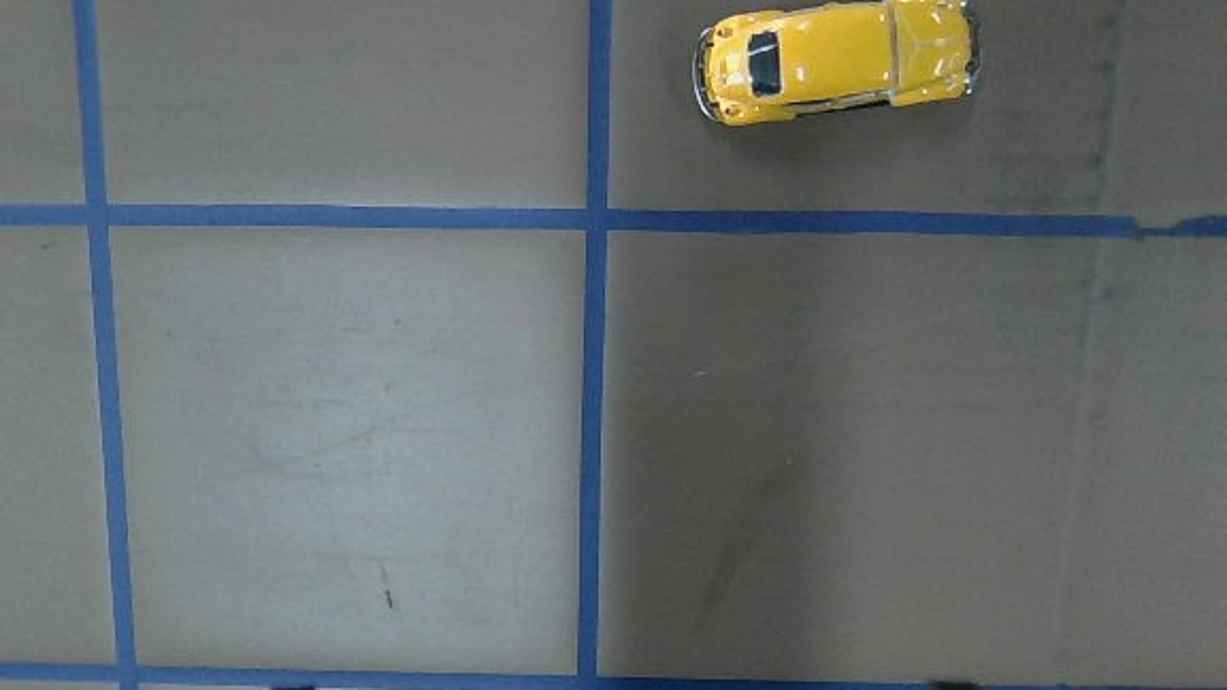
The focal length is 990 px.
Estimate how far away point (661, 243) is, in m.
0.47
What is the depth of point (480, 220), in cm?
46.9
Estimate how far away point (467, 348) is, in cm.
48.2
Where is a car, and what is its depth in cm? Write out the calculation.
Location: (765, 67)
Edges: (692, 77), (979, 39)
Size in pixels = √((979 - 692)² + (77 - 39)²) = 290 px
Physical size ≈ 12.6 cm
Distance from the camera = focal length · physical size / size in pixels = 990 · 12.6 / 290 = 43.0 cm
